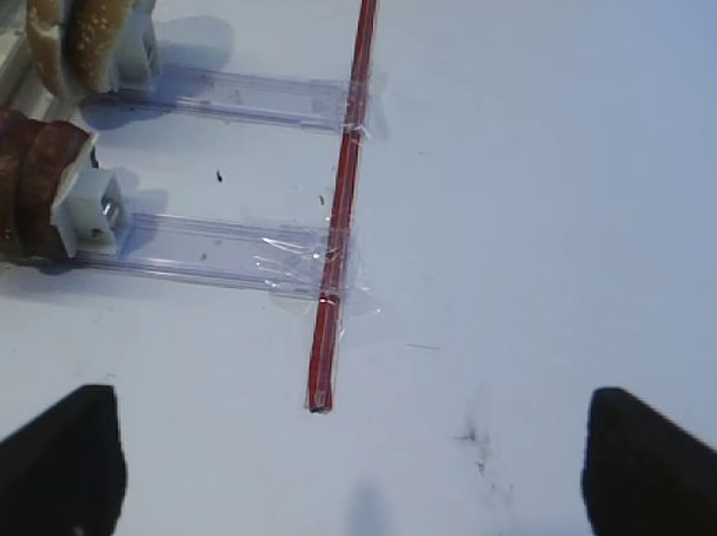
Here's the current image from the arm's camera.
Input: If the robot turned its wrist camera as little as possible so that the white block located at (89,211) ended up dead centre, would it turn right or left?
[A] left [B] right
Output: [A] left
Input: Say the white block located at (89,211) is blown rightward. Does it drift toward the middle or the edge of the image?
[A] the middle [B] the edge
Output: [A] the middle
